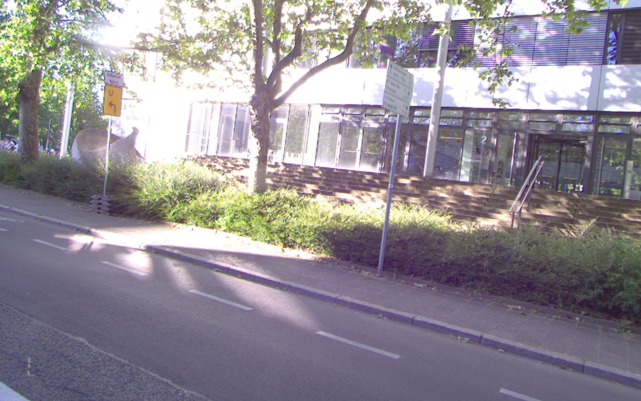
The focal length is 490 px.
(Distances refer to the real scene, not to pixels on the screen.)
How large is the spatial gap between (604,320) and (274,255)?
5.59 metres

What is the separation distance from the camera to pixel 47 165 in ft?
47.6

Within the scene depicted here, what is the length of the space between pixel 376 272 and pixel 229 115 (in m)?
22.9

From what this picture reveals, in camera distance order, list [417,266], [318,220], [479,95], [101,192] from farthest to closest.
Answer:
[479,95] > [101,192] > [318,220] > [417,266]

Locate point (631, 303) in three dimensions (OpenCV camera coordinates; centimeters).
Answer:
(421, 134, 664)

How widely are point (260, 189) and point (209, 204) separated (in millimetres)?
1195

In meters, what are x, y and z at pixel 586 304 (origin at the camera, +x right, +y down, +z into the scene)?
(3.92, 1.47, 7.24)

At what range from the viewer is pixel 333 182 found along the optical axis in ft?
60.4

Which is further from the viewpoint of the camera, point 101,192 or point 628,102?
point 628,102

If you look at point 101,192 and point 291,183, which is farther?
point 291,183

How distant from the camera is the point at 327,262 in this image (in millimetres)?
9368

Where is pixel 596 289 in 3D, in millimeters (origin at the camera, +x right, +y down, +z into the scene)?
(4017, 1245, 7148)

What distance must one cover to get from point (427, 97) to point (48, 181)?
15397 millimetres

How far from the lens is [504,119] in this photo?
22573 mm

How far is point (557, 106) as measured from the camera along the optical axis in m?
19.1

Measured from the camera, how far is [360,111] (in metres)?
28.2

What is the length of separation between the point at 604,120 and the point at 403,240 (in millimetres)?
18394

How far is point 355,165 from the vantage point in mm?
23819

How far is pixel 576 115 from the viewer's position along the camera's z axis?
75.7 feet

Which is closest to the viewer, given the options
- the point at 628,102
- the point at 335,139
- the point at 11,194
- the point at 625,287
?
the point at 625,287

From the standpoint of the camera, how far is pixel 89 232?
10.0m

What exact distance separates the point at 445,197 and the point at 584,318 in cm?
917

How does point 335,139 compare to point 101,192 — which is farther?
point 335,139
